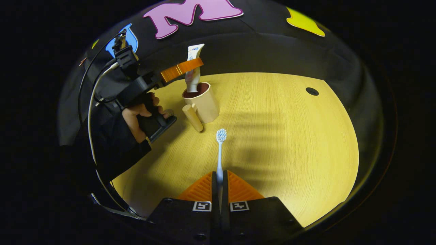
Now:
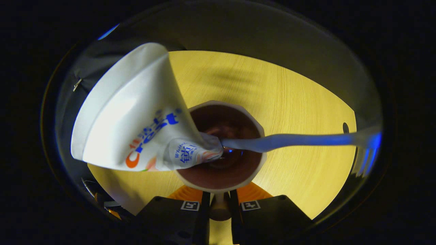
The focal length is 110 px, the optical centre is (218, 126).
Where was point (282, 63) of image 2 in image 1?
[237, 69]
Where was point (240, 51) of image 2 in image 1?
[211, 71]
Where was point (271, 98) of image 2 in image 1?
[230, 88]
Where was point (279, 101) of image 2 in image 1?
[235, 88]
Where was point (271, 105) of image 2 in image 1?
[229, 91]
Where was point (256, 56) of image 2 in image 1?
[221, 71]
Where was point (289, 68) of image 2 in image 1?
[244, 70]
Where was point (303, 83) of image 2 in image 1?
[257, 76]
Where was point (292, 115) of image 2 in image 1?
[245, 92]
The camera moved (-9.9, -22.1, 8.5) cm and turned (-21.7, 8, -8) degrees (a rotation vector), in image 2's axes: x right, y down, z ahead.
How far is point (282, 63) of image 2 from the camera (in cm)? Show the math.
Match in image 1: (237, 69)
Lens distortion: too large to triangulate
Depth ≈ 22.6 cm
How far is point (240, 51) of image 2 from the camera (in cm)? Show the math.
Match in image 1: (211, 71)
Lens distortion: too large to triangulate
Depth ≈ 24.3 cm
